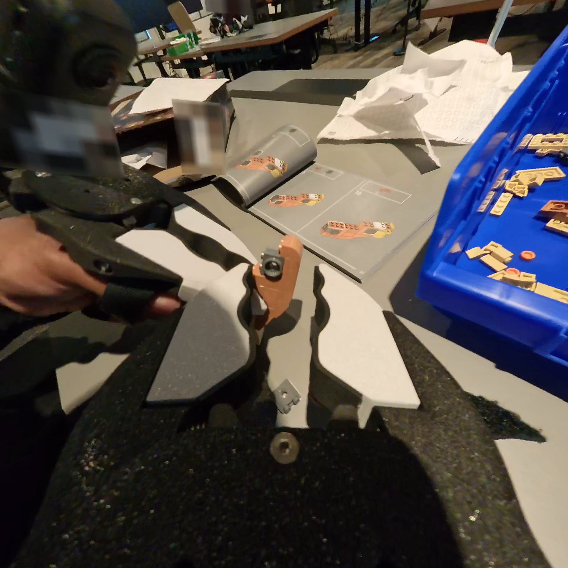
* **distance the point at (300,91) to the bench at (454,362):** 658 millimetres
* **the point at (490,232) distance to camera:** 203 millimetres
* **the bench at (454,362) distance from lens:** 154 millimetres
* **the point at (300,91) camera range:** 566 millimetres
